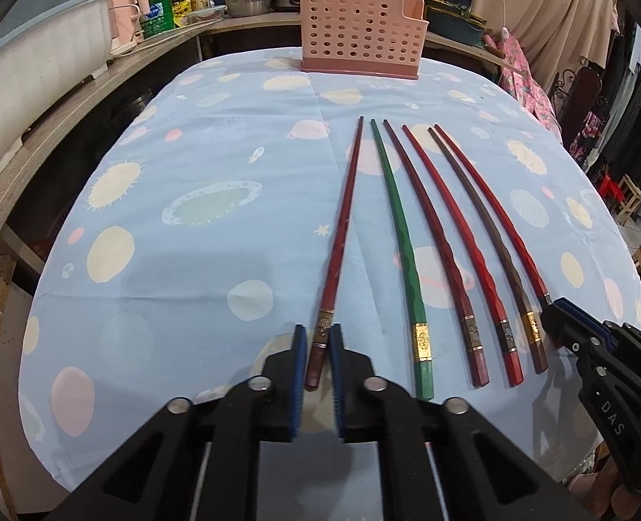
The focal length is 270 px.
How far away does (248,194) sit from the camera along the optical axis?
0.589ft

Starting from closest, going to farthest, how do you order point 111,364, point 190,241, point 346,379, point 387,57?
1. point 346,379
2. point 111,364
3. point 190,241
4. point 387,57

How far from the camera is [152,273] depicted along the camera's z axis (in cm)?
14.5

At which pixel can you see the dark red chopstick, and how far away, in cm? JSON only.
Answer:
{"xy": [343, 225], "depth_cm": 16.6}

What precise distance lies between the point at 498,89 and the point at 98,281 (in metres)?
0.715

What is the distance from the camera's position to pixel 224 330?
0.130m

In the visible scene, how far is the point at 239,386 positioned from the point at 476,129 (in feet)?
1.125

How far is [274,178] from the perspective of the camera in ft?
0.619

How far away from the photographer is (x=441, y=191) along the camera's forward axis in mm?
186

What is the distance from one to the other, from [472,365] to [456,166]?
168mm

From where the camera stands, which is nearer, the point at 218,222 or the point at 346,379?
the point at 346,379

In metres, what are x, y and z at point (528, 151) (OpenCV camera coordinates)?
(0.273, -0.144, 0.247)

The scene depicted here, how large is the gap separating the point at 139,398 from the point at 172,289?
2.67 inches

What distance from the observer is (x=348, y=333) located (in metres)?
0.131

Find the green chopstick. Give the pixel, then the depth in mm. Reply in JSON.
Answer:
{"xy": [399, 238], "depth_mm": 162}

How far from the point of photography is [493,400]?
0.358 feet

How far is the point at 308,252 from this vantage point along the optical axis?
156mm

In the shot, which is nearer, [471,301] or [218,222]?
[471,301]

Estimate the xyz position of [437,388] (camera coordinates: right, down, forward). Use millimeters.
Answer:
(60, 65, 115)
